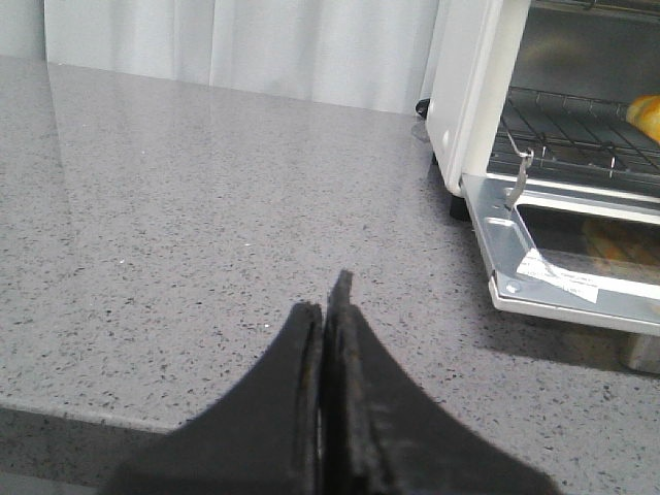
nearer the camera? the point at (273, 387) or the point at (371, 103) the point at (273, 387)
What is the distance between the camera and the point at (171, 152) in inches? 18.8 inches
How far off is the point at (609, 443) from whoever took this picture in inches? 8.2 inches
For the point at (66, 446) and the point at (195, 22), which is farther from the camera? the point at (195, 22)
